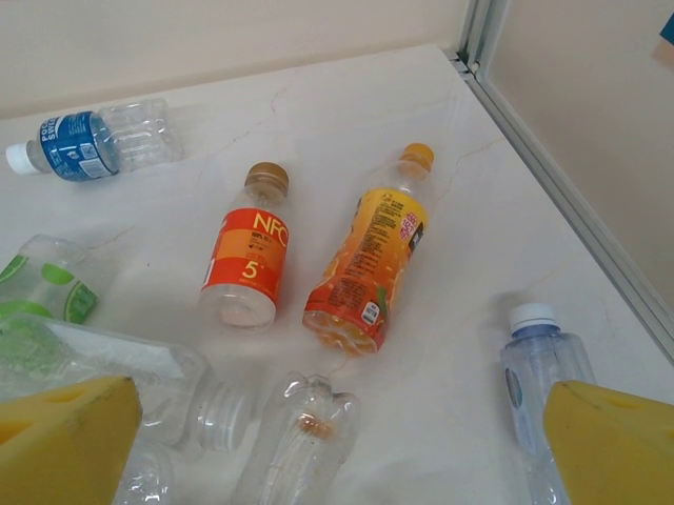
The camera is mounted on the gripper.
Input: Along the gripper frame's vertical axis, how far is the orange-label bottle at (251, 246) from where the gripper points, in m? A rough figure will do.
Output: down 0.07 meters
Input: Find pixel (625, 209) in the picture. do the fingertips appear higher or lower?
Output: lower
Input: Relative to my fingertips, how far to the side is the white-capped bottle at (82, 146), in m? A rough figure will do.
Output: left 0.25 meters
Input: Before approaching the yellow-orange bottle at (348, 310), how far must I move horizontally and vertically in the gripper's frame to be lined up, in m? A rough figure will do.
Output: right 0.01 meters / down 0.09 meters
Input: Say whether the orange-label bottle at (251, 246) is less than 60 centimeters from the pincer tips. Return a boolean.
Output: true
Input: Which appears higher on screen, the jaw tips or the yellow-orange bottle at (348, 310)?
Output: the yellow-orange bottle at (348, 310)
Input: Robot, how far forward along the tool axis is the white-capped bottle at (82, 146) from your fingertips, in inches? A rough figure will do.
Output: roughly 13 inches
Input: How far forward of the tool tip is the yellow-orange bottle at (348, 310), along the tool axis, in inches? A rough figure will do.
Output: roughly 7 inches
